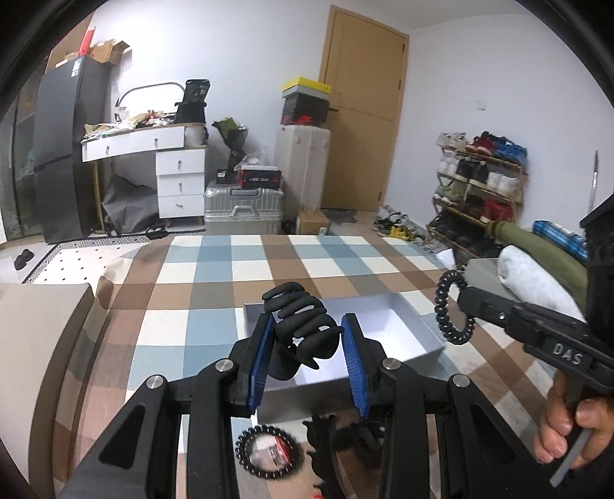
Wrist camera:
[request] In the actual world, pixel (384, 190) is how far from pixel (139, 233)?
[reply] roughly 232 cm
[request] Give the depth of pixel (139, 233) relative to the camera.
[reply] 135 cm from the camera.
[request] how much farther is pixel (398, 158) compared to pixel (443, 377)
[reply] 190 cm, approximately.
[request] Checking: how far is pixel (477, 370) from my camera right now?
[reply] Maybe 24 cm.
